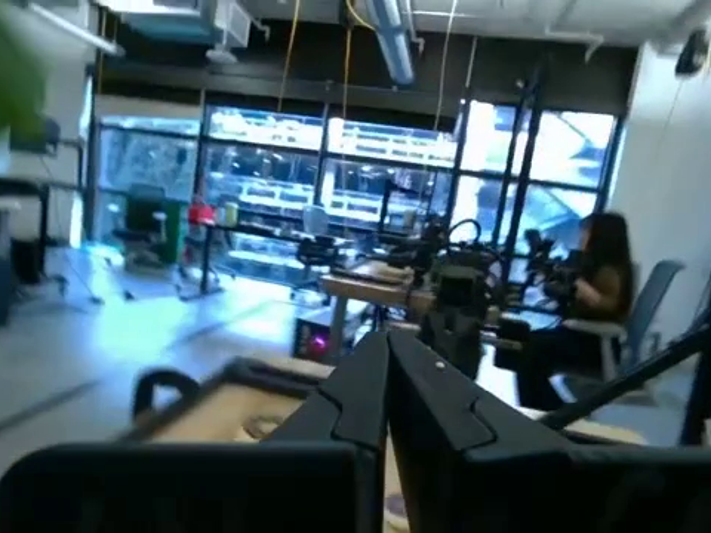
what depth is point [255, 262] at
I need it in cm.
Approx. 501.7cm.
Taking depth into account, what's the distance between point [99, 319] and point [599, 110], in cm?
Approx. 476.4cm.
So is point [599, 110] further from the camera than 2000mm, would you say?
Yep.
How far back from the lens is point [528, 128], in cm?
Approx. 450.5cm.
